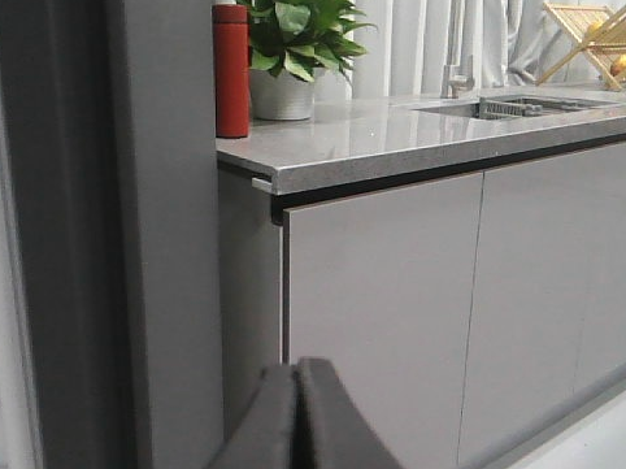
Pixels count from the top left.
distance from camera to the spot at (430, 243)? 117.5 cm
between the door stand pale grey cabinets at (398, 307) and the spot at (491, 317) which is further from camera the spot at (491, 317)
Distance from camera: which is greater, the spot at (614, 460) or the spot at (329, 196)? the spot at (614, 460)
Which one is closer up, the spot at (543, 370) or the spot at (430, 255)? the spot at (430, 255)
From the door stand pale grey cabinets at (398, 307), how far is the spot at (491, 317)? 31.7 cm
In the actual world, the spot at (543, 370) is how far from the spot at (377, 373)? 62.9 cm
